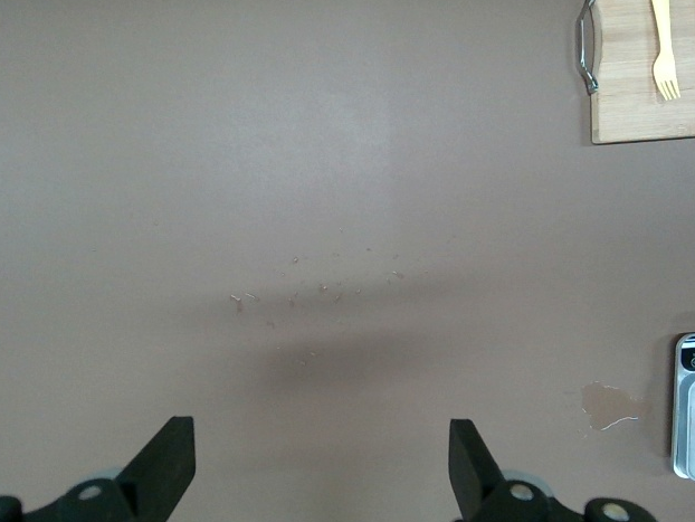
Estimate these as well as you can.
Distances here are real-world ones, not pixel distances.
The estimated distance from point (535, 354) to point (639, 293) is 159 millimetres.
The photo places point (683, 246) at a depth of 557 millimetres.
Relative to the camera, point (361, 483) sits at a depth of 580 millimetres.
